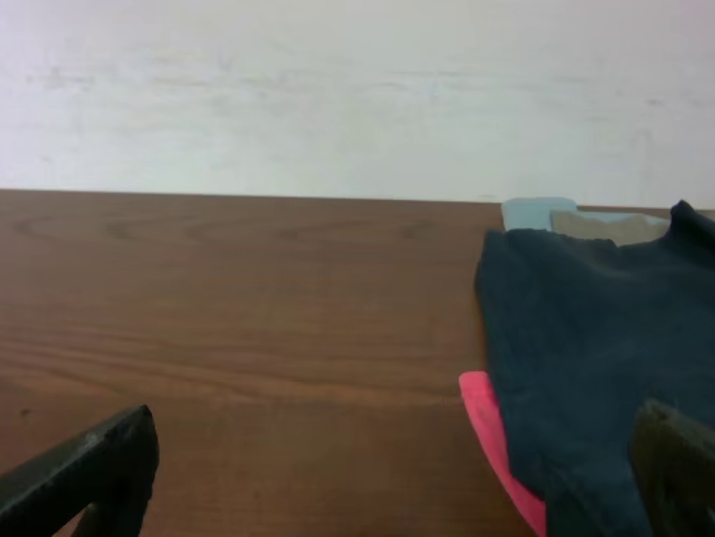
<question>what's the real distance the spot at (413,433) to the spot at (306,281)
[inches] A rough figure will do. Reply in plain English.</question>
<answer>roughly 8 inches</answer>
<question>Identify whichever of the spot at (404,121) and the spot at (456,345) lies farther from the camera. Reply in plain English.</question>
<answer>It's the spot at (404,121).</answer>
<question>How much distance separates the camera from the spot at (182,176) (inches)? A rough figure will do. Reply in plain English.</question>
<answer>Roughly 25 inches.</answer>
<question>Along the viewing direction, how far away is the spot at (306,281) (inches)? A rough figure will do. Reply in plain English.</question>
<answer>About 18 inches.</answer>
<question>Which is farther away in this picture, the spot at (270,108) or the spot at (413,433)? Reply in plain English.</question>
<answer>The spot at (270,108) is the farther one.</answer>
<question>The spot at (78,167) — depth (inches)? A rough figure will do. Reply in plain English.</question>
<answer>25 inches from the camera.</answer>
